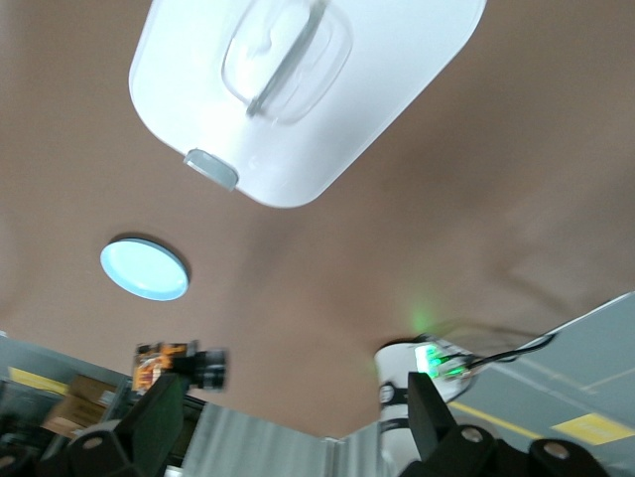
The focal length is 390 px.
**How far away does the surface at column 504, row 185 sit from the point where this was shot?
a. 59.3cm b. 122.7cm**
a

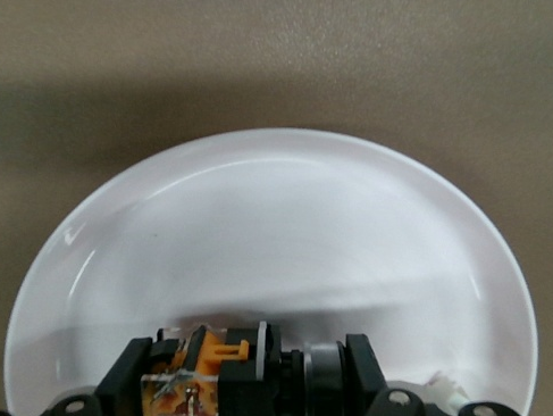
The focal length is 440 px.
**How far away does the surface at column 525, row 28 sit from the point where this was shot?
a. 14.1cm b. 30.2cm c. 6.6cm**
a

